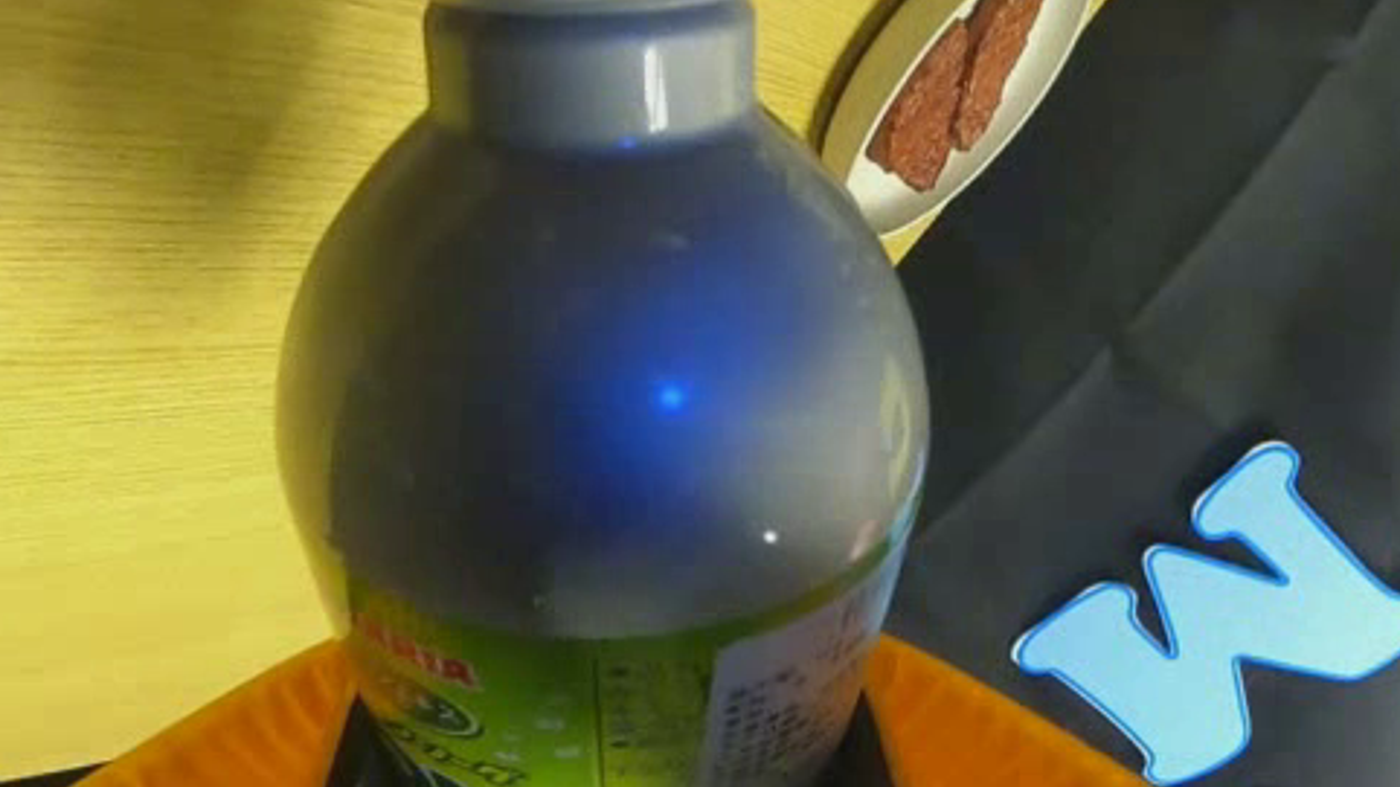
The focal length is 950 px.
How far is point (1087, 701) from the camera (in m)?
0.693
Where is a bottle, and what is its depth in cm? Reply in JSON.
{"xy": [608, 352], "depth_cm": 7.1}
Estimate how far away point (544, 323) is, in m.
0.072
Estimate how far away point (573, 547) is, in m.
0.072
